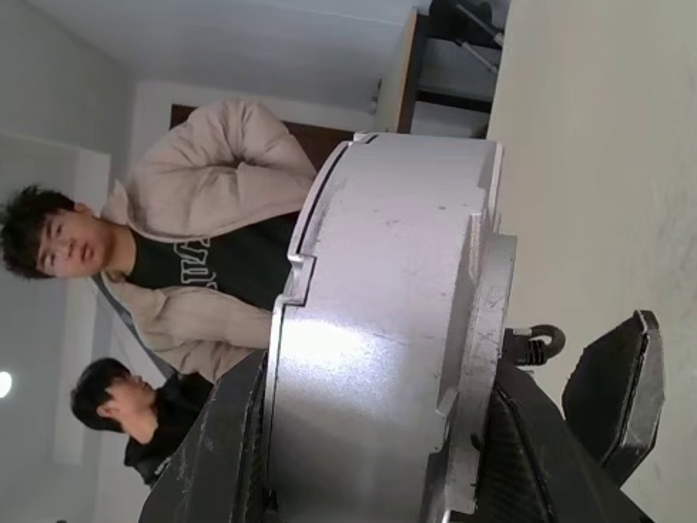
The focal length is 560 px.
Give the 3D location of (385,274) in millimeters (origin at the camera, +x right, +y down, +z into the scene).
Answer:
(5, 2, 80)

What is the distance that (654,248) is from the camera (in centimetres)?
30.2

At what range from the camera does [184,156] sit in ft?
4.01

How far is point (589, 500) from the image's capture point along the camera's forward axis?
0.219 ft

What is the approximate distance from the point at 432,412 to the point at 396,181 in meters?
0.04

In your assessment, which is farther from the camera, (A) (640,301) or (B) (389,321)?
(A) (640,301)

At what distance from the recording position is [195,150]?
1227 millimetres

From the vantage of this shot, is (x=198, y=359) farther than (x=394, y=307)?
Yes

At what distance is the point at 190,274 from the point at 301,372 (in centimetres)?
117.2

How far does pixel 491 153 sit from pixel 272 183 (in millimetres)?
1107

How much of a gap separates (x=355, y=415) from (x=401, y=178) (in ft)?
0.12

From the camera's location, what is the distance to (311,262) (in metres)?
0.08

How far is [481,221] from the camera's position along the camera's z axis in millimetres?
84

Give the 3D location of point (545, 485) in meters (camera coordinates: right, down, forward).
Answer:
(0.023, 0.027, 0.068)

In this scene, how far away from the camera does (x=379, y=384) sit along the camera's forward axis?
0.08 metres

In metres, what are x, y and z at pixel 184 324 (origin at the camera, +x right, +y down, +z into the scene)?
(-0.354, 0.135, 1.187)

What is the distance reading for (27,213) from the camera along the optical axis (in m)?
1.12

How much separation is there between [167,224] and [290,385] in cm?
117.0

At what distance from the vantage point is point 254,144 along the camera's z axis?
4.036 feet

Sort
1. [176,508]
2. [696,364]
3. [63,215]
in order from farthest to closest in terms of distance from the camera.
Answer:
1. [63,215]
2. [696,364]
3. [176,508]

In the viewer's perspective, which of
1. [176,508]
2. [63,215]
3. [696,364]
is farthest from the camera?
[63,215]

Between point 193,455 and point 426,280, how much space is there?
3.8 centimetres
